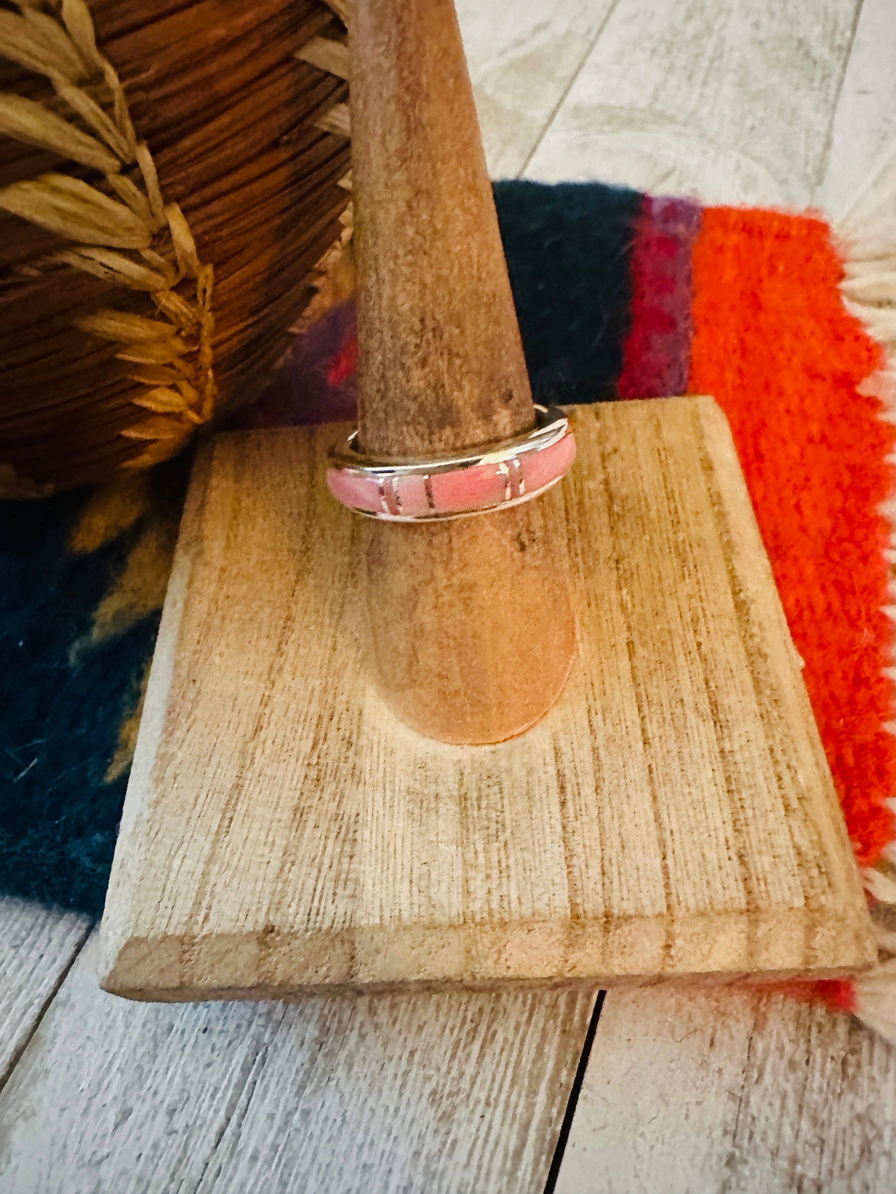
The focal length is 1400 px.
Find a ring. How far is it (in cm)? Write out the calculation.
Position in the image: (455, 475)
Opposite edges: (333, 494), (575, 456)
Size in pixels = sqrt((575 - 333)^2 + (494 - 456)^2) = 245 px
Physical size ≈ 2.1 cm
Depth = focal length * physical size / size in pixels = 1400 * 2.1 / 245 = 12.0 cm
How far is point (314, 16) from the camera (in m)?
0.11
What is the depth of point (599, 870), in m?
0.12
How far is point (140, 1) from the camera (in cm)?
10.2
